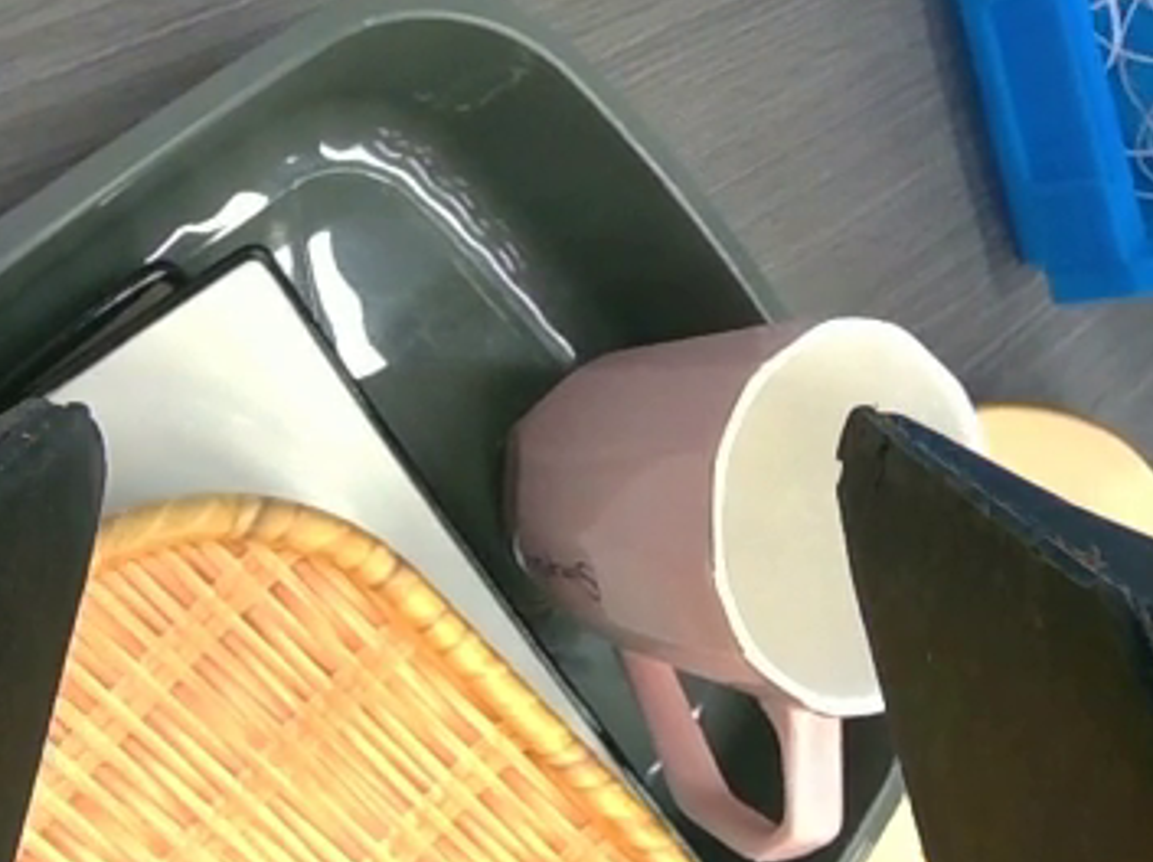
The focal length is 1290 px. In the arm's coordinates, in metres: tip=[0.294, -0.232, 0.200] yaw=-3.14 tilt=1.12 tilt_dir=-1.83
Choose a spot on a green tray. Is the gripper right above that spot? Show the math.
Green tray: at (475, 220)
Where the gripper would land: (150, 466)
Gap right in the image ~ 0.093 m
Gap up in the image ~ 0.070 m
Image right, in the arm's axes = (cos(yaw), sin(yaw)) = (cos(-3.14), sin(-3.14)) = (-1.000, -0.002)
Image up, in the arm's axes = (-sin(yaw), cos(yaw)) = (0.002, -1.000)
Move = gap right * image right + gap up * image up = 0.093 * (-1.000, -0.002) + 0.070 * (0.002, -1.000) = (-0.093, -0.070) m
Goal = tip + move = (0.294, -0.232) + (-0.093, -0.070) = (0.201, -0.302) m
Distance to move = sqrt((-0.093)**2 + (-0.070)**2) = 0.116 m
Lined up (within 0.02 m)? 0.116 >= 0.02, so no
